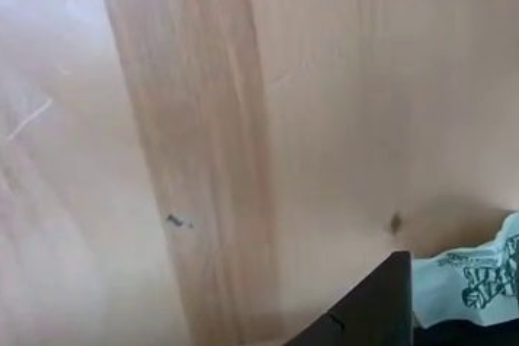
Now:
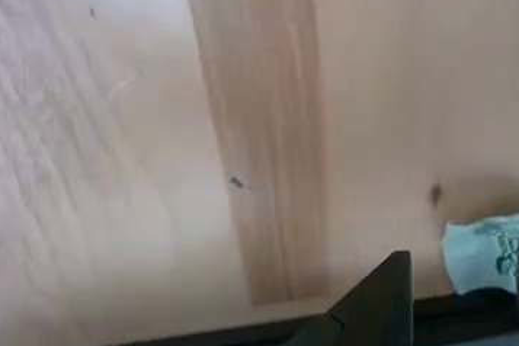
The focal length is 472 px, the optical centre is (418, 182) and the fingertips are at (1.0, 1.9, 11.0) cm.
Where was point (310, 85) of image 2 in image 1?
[253, 110]
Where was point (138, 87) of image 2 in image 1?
[54, 116]
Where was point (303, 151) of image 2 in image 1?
[249, 183]
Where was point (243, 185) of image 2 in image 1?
[182, 223]
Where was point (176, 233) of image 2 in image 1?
[106, 278]
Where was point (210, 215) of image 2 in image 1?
[145, 258]
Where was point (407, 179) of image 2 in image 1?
[365, 209]
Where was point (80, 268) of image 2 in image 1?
out of view
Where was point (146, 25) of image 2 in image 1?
[59, 46]
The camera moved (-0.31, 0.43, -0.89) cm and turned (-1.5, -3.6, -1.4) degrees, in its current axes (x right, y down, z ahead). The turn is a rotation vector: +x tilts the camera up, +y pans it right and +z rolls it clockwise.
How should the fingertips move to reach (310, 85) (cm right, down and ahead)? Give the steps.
Match in image 1: (253, 110)
Lens distortion: small
With the camera's turn undone = (253, 110) rotated by (1.5, 3.6, 1.4) degrees = (287, 95)
Disparity in x = 287 - 310 = -23 px
Pixels from centre = 287 - 418 = -131 px
Depth = (focal length * move right - pixels from centre * move ahead) / disparity = (472 * (-0.31) - (-131) * (-0.89)) / (-23) = (-146.32 - 116.59) / (-23) = -262.91 / (-23) = 11.4 cm
Right of the camera = (x - centre x) * depth / focal length = (310 - 418) * 11.4 / 472 = -2.6 cm
Down from the camera = (y - centre y) * depth / focal length = (85 - 182) * 11.4 / 472 = -2.3 cm
From the fingertips = (right, down, depth) - fingertips = (-2.6, -2.3, 11.4) - (1.0, 1.9, 11.0) = (-3.6, -4.2, 0.4) cm
If I closed now, would that point be between the fingertips? no
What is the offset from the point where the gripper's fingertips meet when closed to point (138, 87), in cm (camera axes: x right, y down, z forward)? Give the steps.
Match in image 1: (54, 116)
Lens distortion: small
With the camera's turn undone = (54, 116) rotated by (1.5, 3.6, 1.4) degrees = (100, 98)
Disparity in x = 100 - 138 = -38 px
Pixels from centre = 100 - 418 = -318 px
Depth = (focal length * move right - pixels from centre * move ahead) / disparity = (472 * (-0.31) - (-318) * (-0.89)) / (-38) = (-146.32 - 283.02) / (-38) = -429.34 / (-38) = 11.3 cm
Right of the camera = (x - centre x) * depth / focal length = (138 - 418) * 11.3 / 472 = -6.7 cm
Down from the camera = (y - centre y) * depth / focal length = (87 - 182) * 11.3 / 472 = -2.3 cm
From the fingertips = (right, down, depth) - fingertips = (-6.7, -2.3, 11.3) - (1.0, 1.9, 11.0) = (-7.7, -4.2, 0.3) cm
If I closed now, would that point be between the fingertips? no
